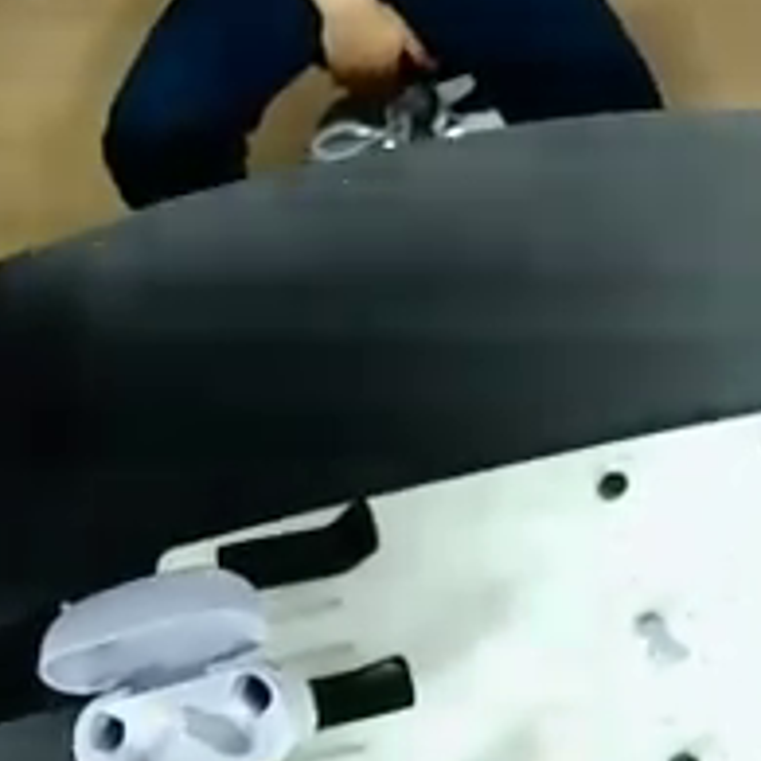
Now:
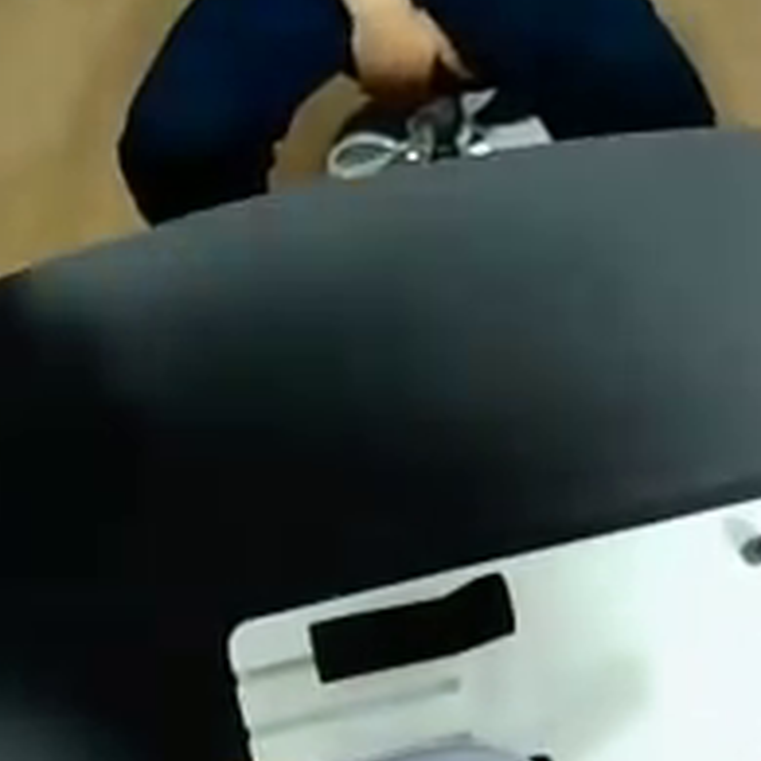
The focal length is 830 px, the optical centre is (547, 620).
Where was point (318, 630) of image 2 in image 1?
[223, 552]
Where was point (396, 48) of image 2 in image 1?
[363, 42]
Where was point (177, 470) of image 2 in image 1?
[123, 425]
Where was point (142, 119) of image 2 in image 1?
[124, 112]
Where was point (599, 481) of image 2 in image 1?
[488, 428]
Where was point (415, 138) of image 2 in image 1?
[393, 126]
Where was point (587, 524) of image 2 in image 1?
[466, 464]
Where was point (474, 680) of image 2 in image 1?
[356, 599]
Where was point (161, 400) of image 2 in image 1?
[112, 367]
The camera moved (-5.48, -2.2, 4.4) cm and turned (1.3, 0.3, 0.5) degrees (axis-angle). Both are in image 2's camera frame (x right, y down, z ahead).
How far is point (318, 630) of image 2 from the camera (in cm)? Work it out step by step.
In image 1: (223, 552)
Lens distortion: too large to triangulate
Depth by eye ≈ 26.9 cm
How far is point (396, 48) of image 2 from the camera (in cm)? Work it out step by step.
In image 1: (363, 42)
Lens distortion: too large to triangulate
Depth by eye ≈ 70.6 cm
